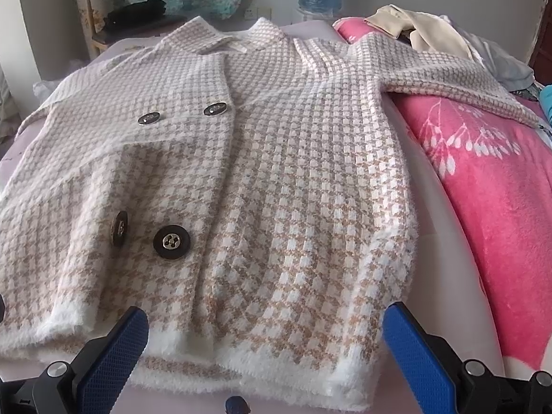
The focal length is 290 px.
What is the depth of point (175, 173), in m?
0.251
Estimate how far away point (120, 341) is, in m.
0.087
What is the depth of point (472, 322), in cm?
17.6
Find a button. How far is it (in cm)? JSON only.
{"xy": [170, 241], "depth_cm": 20.8}
